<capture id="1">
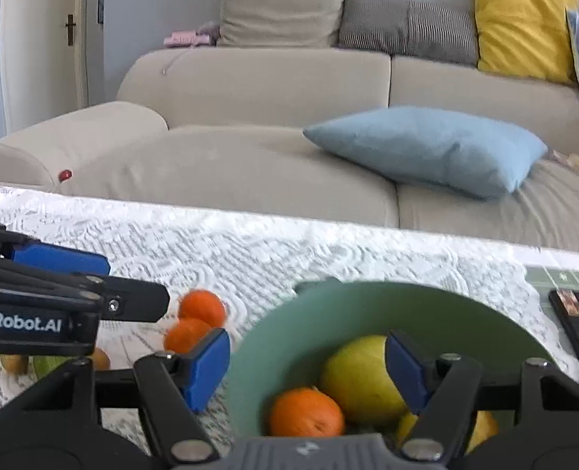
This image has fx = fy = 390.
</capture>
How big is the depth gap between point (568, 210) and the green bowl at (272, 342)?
Point (568, 210) is 387 millimetres farther back.

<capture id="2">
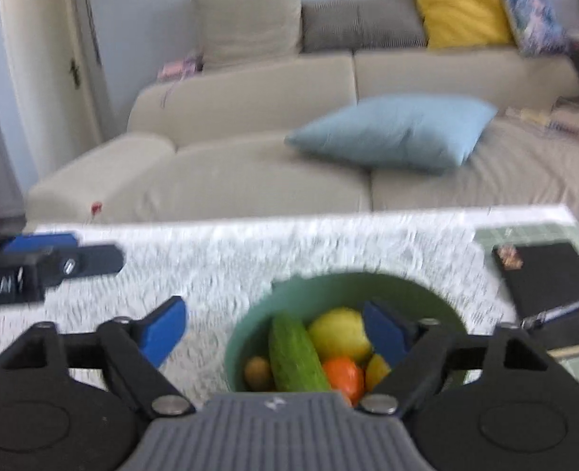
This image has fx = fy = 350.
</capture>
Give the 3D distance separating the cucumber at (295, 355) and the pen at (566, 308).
313 millimetres

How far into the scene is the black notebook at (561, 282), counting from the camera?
Maybe 350 millimetres.

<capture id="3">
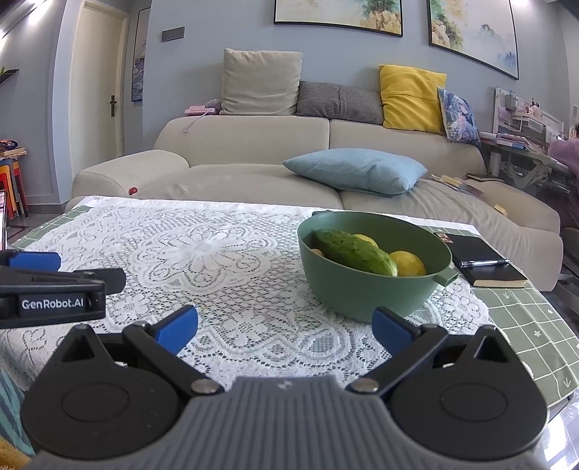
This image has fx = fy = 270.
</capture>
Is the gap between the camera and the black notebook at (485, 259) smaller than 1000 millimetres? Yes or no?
Yes.

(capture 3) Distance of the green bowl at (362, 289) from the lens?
Approximately 254 millimetres.

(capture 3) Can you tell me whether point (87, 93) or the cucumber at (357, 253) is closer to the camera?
Pretty sure it's the cucumber at (357, 253).

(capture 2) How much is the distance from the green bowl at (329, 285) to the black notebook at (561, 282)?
Straight line: 306 millimetres.

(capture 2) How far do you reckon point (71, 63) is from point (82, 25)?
approx 367 millimetres

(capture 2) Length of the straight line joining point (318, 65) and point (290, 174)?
Estimated: 641 millimetres.

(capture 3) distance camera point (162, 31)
I'd estimate 1265 millimetres.

